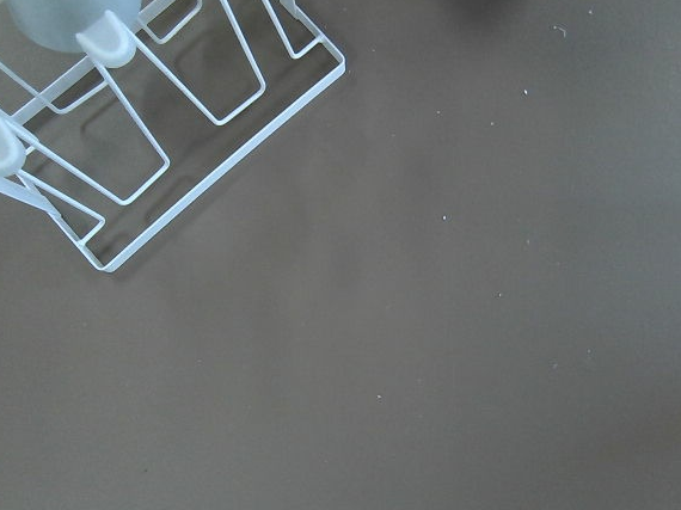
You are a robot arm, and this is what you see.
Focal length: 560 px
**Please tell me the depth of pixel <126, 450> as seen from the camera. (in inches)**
14.8 inches or so.

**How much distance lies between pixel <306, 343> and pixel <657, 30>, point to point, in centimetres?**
Straight line: 34.5 centimetres.

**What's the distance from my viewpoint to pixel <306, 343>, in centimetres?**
It's 38.2 centimetres away.

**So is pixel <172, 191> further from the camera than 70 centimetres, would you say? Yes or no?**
No

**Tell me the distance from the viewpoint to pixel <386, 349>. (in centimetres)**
That's 38.0 centimetres.

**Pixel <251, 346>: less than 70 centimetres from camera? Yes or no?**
Yes

